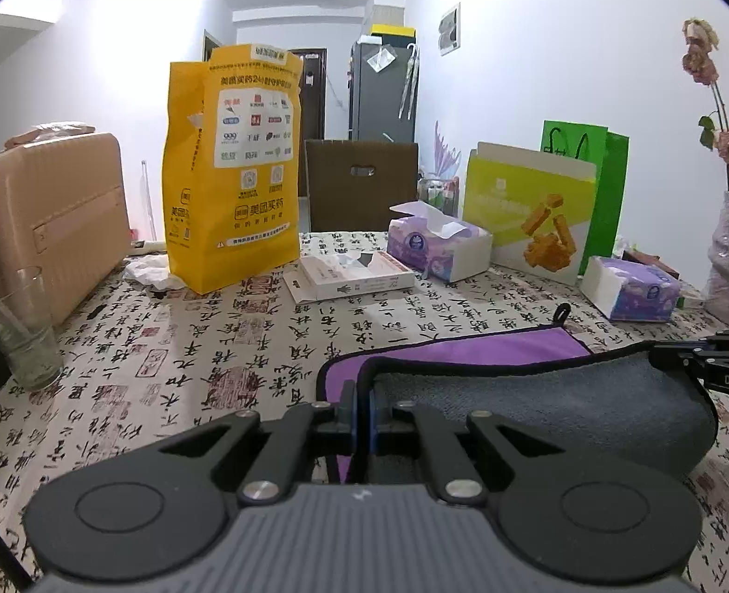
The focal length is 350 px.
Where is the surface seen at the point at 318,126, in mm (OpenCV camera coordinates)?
(-610, -2283, 4259)

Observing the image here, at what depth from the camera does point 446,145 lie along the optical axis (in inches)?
85.85

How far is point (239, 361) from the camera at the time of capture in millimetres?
303

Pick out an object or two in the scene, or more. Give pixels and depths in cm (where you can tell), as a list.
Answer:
- towel (463, 349): 32.6 cm
- tan case (55, 217)
- glass (22, 333)
- yellow bag (231, 170): 36.1 cm
- flat white box (347, 277): 42.1 cm
- patterned tablecloth (180, 347): 31.4 cm

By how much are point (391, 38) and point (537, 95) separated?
82.04 inches

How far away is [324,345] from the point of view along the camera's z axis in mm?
333

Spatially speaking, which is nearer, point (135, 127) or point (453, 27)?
point (453, 27)

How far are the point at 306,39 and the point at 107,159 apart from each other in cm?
449.4

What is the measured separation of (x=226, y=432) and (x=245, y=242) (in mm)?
378

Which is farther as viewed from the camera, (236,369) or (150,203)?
(150,203)

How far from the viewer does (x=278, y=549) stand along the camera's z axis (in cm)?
4.2

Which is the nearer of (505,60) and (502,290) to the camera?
(502,290)

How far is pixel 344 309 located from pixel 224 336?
138 millimetres

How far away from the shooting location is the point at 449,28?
1768mm

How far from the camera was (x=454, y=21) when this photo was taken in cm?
168.1

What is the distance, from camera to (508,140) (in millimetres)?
1412

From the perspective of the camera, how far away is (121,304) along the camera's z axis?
383mm

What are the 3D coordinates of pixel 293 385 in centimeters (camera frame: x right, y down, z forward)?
(-5.9, 7.4, 27.8)
